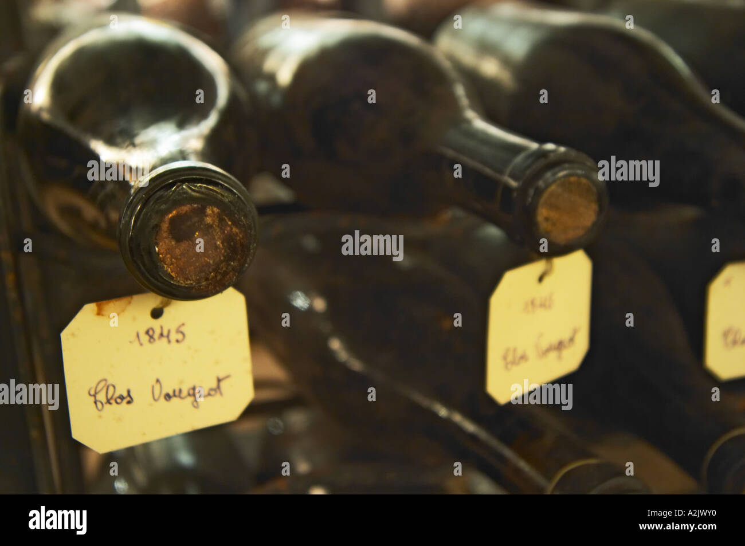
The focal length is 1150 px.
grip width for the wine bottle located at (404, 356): 3.1 in
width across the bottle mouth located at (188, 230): 1.1 in
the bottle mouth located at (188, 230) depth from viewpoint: 9.7 in
